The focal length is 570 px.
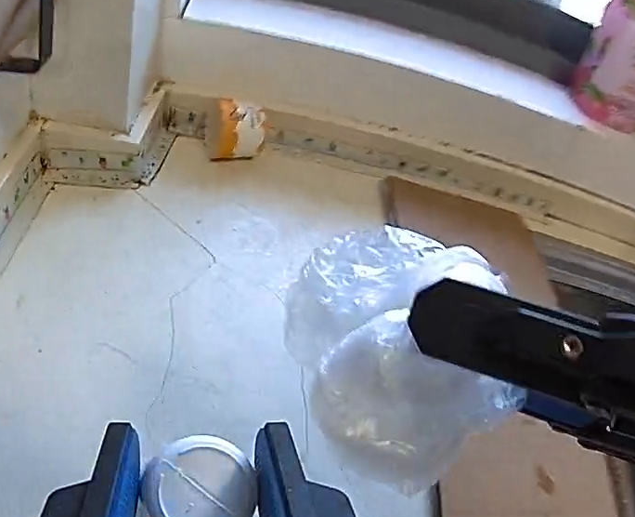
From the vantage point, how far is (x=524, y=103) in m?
0.570

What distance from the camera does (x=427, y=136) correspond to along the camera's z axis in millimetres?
592

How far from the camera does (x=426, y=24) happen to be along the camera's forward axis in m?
0.621

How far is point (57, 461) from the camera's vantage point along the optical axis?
0.291m

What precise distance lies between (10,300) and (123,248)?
0.099 metres

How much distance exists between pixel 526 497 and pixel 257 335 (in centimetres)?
22.6

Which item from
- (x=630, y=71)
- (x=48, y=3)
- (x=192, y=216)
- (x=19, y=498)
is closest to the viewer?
(x=19, y=498)

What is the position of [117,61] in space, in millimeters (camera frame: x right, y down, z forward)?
(-153, -160, 420)

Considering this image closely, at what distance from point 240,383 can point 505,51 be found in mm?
514

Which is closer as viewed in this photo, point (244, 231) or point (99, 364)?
point (99, 364)

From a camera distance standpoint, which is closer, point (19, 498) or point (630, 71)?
point (19, 498)

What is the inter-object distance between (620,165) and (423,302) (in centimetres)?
61.1

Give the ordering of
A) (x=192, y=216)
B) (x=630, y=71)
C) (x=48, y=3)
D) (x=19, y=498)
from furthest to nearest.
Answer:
(x=630, y=71) > (x=192, y=216) > (x=48, y=3) > (x=19, y=498)

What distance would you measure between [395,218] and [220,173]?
16.6 centimetres

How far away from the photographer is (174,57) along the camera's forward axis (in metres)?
0.527

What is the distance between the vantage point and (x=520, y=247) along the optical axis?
56.2cm

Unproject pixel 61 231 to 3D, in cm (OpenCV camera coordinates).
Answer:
(-20.0, -2.3, 41.9)

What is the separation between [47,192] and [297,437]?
11.44 inches

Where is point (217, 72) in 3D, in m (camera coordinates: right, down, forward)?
(-0.092, -0.185, 0.540)

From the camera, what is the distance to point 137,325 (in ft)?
1.237

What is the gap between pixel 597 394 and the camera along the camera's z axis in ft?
0.359

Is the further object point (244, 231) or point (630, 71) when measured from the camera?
point (630, 71)

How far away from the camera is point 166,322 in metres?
0.386
